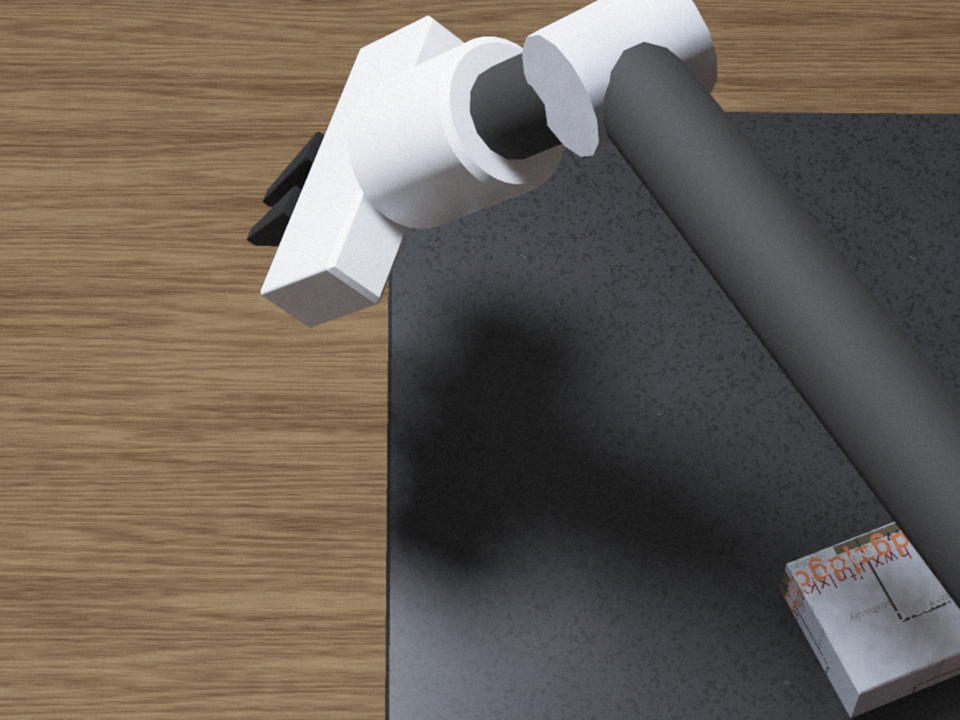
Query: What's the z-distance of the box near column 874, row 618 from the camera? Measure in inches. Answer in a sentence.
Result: From the lens, the box near column 874, row 618 is about 45.9 in away.
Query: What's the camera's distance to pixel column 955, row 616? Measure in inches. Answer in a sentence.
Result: The distance between the lens and pixel column 955, row 616 is 45.9 in.
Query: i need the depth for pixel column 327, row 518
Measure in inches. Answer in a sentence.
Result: Measured from the camera, pixel column 327, row 518 is 89.4 in away.
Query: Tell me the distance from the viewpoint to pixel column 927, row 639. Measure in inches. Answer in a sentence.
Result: From where the picture was taken, pixel column 927, row 639 is about 45.7 in away.
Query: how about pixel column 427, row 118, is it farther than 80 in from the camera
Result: no
